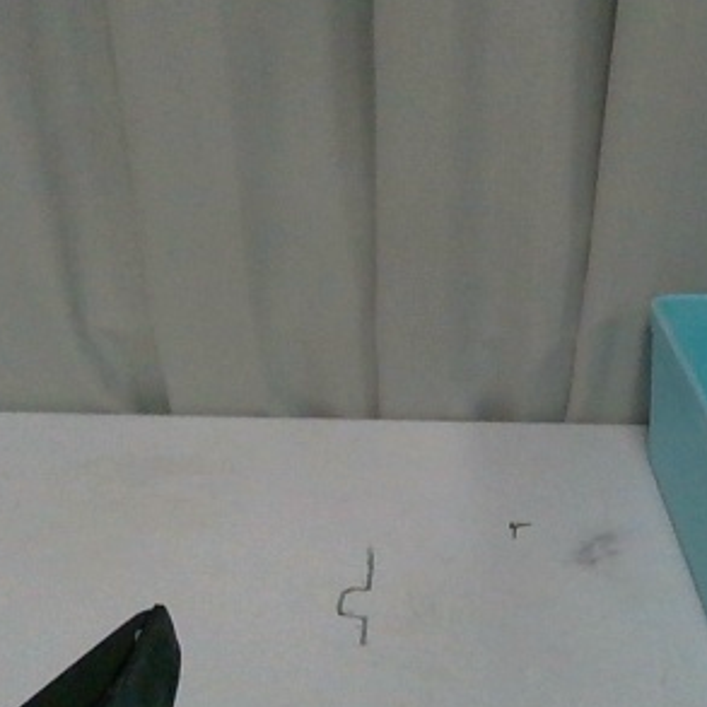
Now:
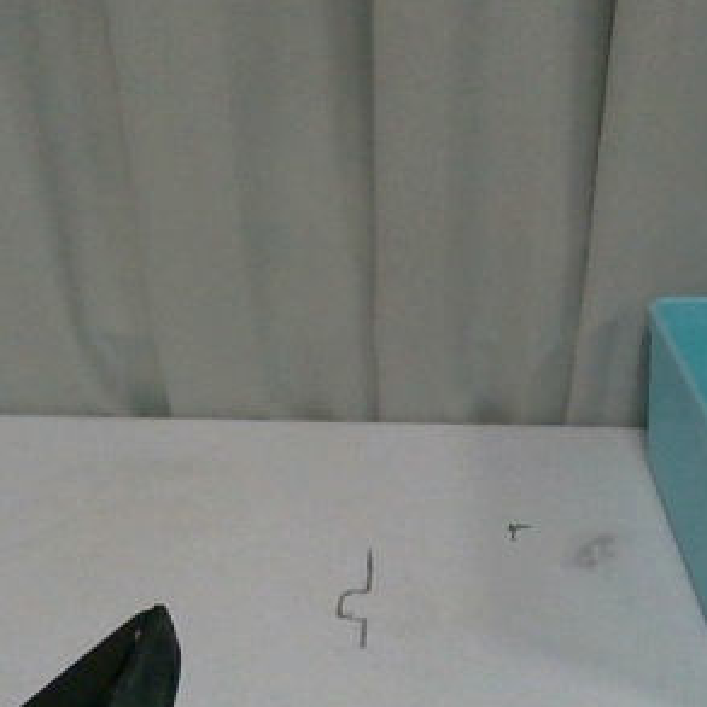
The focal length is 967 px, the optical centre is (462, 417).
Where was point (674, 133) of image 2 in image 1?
[676, 131]
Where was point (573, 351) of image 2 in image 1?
[574, 348]
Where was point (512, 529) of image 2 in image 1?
[513, 527]
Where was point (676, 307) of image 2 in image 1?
[678, 305]
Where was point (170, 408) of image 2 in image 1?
[169, 405]
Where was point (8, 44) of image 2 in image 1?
[8, 40]
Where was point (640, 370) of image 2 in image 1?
[641, 368]
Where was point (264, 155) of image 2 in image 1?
[264, 152]
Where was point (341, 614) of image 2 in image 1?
[341, 612]
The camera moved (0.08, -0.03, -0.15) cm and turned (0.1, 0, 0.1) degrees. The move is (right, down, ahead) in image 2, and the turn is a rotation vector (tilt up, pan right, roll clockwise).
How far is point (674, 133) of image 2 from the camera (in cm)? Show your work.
Match in image 1: (676, 131)
Lens distortion: small
With the camera's turn undone = (676, 131) rotated by (-0.1, 0, -0.1) degrees = (675, 132)
Disparity in x = 675 − 674 = 1 px, too small to triangulate
Estimated depth ≈ 49.7 cm
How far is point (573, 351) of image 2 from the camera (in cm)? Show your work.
Match in image 1: (574, 348)
Lens distortion: small
With the camera's turn undone = (574, 348) rotated by (-0.1, 0, -0.1) degrees = (574, 350)
Disparity in x = 574 − 573 = 1 px, too small to triangulate
Estimated depth ≈ 59.0 cm
